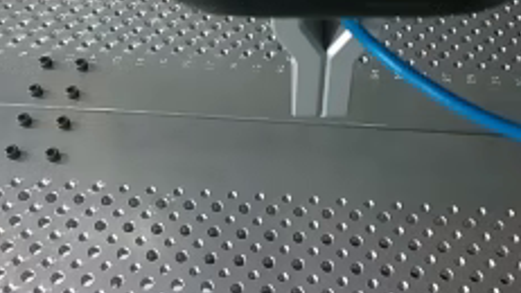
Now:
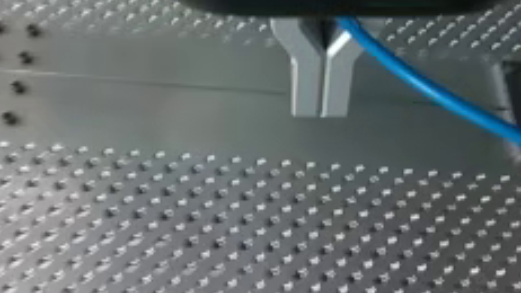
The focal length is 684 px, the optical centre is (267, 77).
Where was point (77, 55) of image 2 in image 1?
[124, 89]
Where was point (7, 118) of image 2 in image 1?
[51, 154]
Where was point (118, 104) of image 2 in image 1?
[164, 139]
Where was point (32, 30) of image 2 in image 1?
[80, 65]
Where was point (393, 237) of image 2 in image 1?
[466, 286]
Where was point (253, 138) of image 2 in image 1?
[305, 174]
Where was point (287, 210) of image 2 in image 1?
[343, 254]
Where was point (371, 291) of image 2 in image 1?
out of view
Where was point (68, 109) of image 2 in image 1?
[112, 145]
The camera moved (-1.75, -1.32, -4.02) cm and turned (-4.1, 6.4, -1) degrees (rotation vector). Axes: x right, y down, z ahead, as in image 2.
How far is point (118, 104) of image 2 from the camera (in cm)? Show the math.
Match in image 1: (164, 139)
Lens distortion: small
Corrected for the turn = (164, 139) rotated by (4.1, -6.4, 1) degrees = (84, 88)
Disparity in x = 84 − 118 = -34 px
Pixels from centre = 84 − 267 = -183 px
Depth = (focal length × move right − pixels from centre × move ahead) ÷ disparity = (684 × (-1.75) − (-183) × (-4.02)) ÷ (-34) = (-1197 − 735.66) ÷ (-34) = -1932.66 ÷ (-34) = 56.8 cm
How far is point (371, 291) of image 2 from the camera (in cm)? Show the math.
Match in image 1: out of view, so can't triangulate
Depth ≈ 49.5 cm
